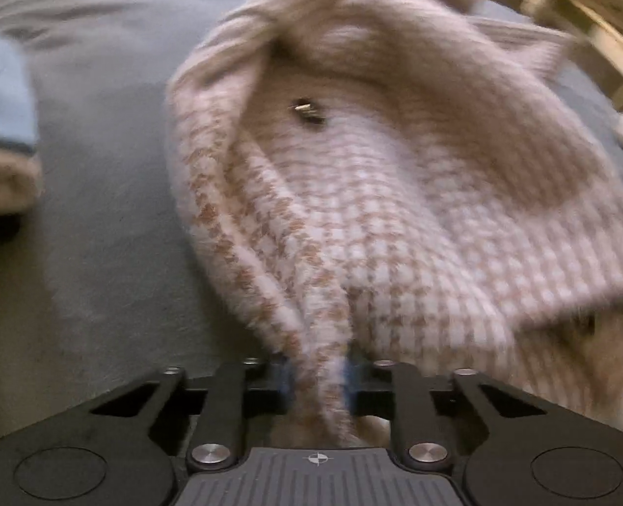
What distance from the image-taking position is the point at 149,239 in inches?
7.38

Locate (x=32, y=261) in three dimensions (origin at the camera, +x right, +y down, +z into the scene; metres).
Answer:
(-0.161, 0.003, 0.166)

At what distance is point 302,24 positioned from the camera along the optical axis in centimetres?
25.6

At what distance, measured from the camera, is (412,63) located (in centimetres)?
25.3

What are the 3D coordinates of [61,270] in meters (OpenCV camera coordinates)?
(-0.139, 0.008, 0.169)

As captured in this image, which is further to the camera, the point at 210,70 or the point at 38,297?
the point at 210,70

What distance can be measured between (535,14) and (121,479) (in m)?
1.389

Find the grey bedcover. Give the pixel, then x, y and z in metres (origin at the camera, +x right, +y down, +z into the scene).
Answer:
(112, 144), at (-0.135, -0.075, 0.216)

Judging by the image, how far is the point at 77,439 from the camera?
59 mm

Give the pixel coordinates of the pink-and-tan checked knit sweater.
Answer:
(407, 193)

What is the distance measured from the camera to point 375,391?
9.9cm

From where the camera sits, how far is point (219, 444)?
6.6 centimetres

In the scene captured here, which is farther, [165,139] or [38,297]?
[165,139]

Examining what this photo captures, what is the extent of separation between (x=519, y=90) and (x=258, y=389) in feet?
0.775

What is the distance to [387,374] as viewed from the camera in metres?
0.103

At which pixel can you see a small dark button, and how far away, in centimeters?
(309, 110), 24.3 centimeters

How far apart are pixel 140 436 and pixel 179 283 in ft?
0.394

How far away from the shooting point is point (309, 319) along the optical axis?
140mm

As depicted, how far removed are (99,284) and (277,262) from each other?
9.9cm
